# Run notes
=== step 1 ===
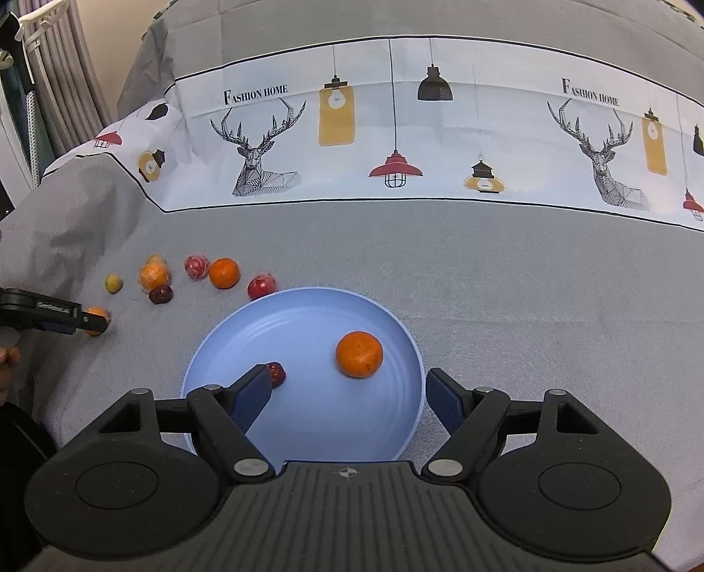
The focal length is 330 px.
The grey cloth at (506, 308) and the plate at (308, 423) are 21.3 cm apart.
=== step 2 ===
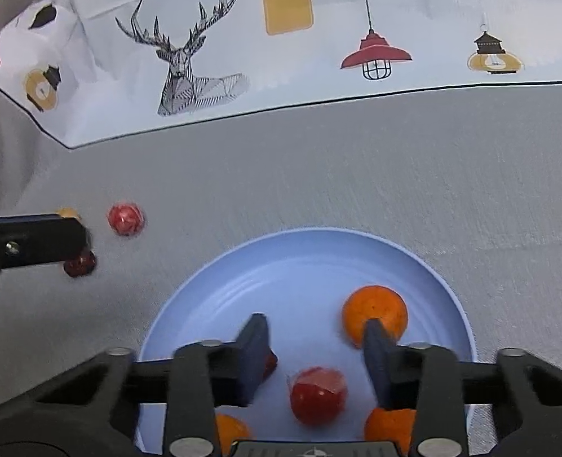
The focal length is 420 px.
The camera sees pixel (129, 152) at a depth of 47.5 cm.
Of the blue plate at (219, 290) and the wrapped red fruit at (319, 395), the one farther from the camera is the blue plate.
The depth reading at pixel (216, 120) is 47.2 cm.
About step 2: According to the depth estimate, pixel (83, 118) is 54.8 cm from the camera.
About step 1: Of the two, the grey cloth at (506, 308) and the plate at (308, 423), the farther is the grey cloth.
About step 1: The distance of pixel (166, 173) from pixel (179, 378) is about 44.5 cm.
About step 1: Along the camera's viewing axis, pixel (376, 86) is 47.1 cm out.
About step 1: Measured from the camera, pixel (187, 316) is 34.7 cm away.
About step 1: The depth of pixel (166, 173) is 53.9 cm.
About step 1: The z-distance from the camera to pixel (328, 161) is 51.5 cm.
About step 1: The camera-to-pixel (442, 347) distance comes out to 28.1 cm.
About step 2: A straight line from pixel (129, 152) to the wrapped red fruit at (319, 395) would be 37.7 cm long.
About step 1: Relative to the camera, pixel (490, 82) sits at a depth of 42.5 cm.
